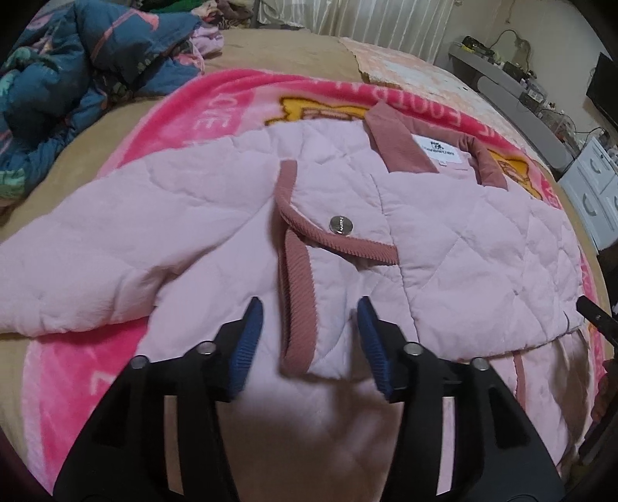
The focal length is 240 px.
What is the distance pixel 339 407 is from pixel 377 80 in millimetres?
623

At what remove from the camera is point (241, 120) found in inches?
11.36

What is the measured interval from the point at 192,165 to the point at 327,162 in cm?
12.6

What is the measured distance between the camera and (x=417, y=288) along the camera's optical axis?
0.129 metres

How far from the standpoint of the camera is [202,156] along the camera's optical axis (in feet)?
0.645

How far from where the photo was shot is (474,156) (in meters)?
0.287

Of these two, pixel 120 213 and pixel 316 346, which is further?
pixel 120 213

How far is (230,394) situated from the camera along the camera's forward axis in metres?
0.063

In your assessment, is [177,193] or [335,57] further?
[335,57]

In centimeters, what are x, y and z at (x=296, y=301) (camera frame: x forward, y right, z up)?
(10.7, -0.5, -2.6)

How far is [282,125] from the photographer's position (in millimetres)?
242

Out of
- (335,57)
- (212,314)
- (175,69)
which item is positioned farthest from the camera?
(335,57)

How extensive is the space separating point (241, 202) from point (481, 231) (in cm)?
19.0

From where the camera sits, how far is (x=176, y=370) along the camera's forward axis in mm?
67

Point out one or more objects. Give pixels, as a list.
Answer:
- crumpled dark blue quilt [58, 73]
- tan bed [89, 135]

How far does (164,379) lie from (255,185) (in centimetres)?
15.6

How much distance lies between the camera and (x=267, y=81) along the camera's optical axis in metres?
0.344

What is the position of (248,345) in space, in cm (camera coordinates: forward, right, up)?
(9.1, -2.5, -4.2)
